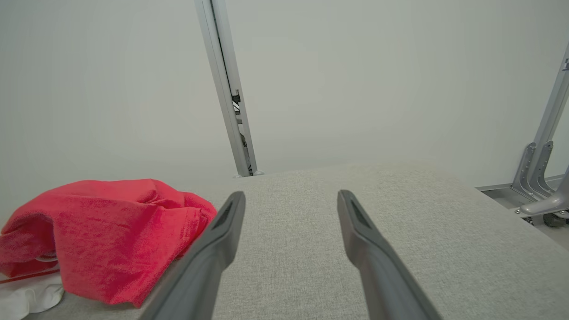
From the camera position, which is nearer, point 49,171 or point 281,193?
point 281,193

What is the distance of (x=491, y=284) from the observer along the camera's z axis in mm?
190

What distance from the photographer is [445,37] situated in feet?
2.031

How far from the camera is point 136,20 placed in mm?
580

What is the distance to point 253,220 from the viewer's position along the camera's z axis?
30.7 cm

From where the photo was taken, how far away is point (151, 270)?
22.1cm

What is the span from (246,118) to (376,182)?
446 mm

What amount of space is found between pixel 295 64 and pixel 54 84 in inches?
25.85

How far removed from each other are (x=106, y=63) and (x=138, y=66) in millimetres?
82

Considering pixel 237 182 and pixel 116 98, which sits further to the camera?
pixel 116 98

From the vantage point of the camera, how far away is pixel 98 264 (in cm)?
19.7

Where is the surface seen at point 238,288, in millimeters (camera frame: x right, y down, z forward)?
(-45, 124, 211)

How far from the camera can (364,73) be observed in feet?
2.144

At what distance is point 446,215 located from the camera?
0.283 metres

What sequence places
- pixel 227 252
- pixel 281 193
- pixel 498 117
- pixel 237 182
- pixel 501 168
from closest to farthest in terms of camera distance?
pixel 227 252, pixel 281 193, pixel 237 182, pixel 498 117, pixel 501 168

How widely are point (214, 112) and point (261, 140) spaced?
159 mm

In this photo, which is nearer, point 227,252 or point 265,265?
point 227,252

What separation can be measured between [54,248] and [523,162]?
1.170m

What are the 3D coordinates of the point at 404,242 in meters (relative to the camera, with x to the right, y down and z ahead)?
(0.134, 0.093, 0.247)

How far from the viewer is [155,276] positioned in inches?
8.51

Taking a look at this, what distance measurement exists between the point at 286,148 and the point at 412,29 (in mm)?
466

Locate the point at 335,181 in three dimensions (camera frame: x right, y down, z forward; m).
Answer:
(0.089, 0.037, 0.398)

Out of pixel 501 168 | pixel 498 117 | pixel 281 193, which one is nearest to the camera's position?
pixel 281 193
